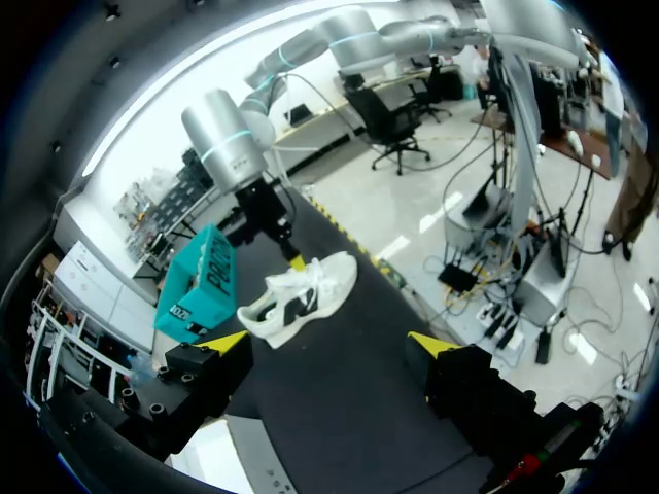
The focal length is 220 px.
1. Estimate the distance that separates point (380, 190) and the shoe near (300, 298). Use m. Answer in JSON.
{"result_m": 1.79}
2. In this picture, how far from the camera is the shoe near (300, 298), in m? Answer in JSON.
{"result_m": 0.44}
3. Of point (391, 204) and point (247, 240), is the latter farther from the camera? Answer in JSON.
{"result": false}
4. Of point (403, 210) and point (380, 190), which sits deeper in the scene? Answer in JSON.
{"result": "point (380, 190)"}
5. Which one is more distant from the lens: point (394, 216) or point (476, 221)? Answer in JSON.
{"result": "point (394, 216)"}
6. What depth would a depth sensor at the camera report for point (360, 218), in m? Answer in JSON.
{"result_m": 1.87}
